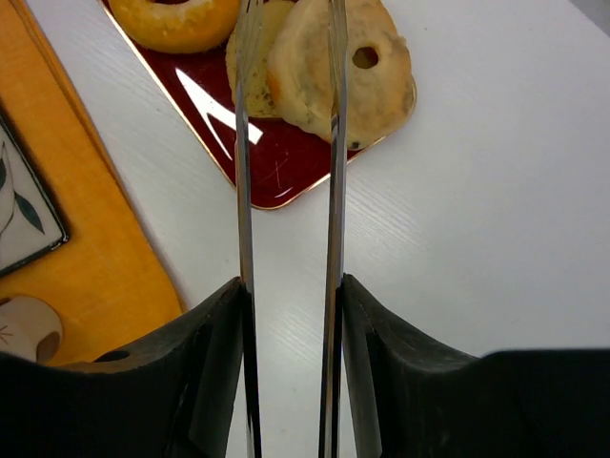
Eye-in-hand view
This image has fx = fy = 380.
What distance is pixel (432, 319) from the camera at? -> That's 34.9 centimetres.
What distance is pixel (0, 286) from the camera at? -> That's 32.0 centimetres.
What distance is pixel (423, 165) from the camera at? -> That's 32.5 centimetres.
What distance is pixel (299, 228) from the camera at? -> That's 33.0 centimetres.
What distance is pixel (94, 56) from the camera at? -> That's 30.0 centimetres.
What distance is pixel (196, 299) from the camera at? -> That's 33.7 centimetres.
